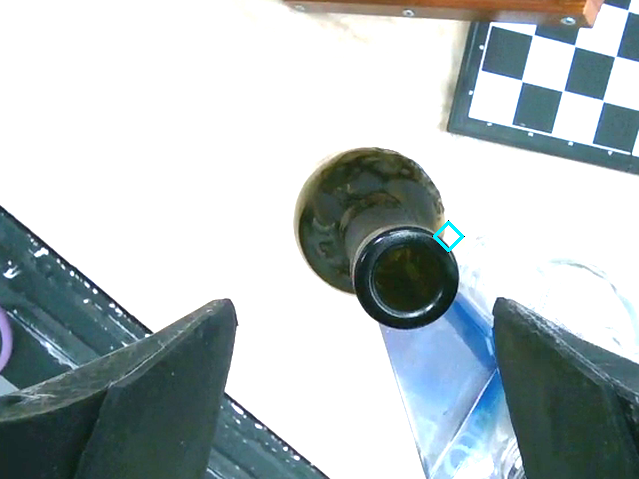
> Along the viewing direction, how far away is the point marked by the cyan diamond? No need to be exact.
43 cm
